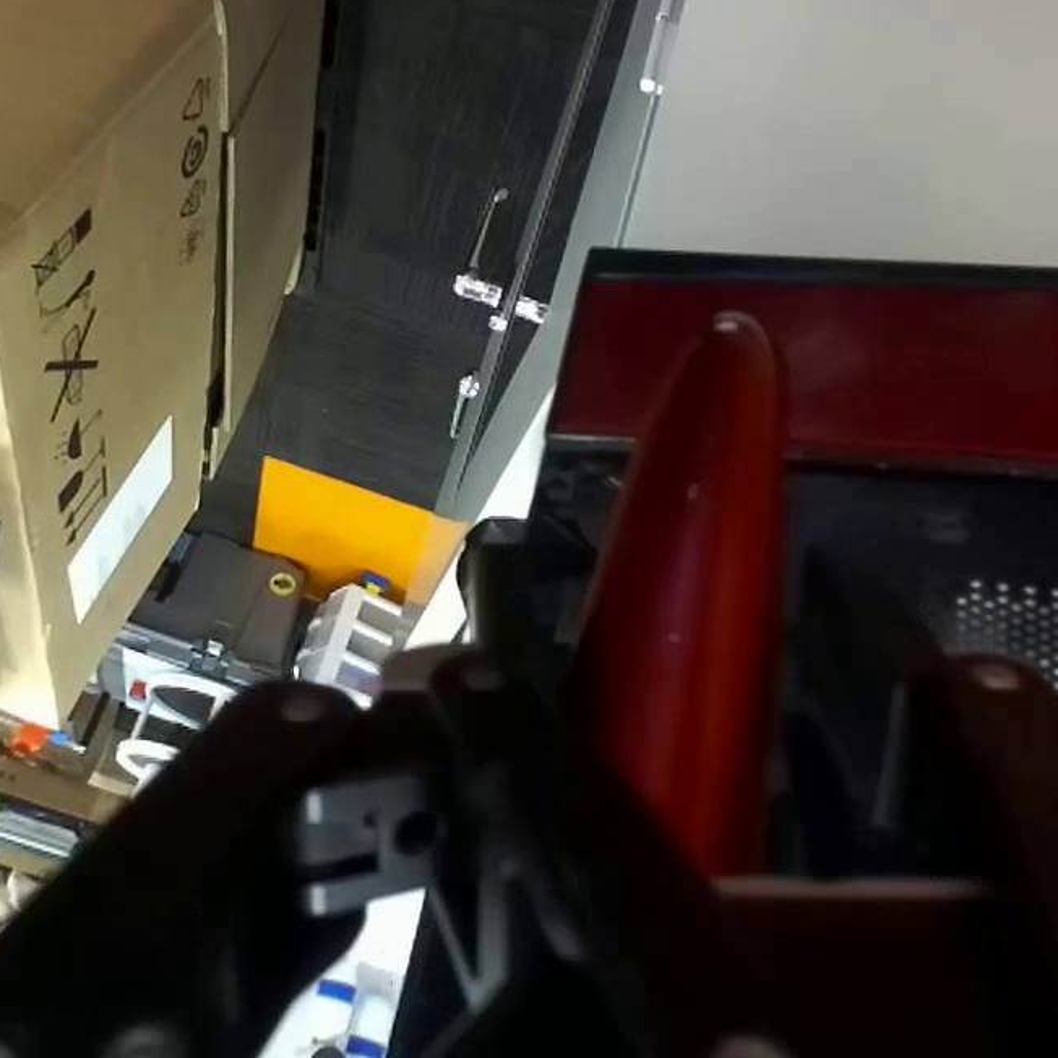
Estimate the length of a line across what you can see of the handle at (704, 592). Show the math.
True size ≈ 2.5 cm
Edge pixels: (595, 584), (778, 598)
Apparent size = √((778 - 595)² + (598 - 584)²) = 184 px
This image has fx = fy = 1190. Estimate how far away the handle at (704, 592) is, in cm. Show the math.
Depth = focal length × true size / apparent size = 1190 × 2.5 / 184 = 16.2 cm
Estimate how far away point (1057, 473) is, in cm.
19.8
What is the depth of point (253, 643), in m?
2.751
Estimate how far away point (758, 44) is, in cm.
39.6
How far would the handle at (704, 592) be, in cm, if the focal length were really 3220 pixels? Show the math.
Depth = focal length × true size / apparent size = 3220 × 2.5 / 184 = 43.8 cm
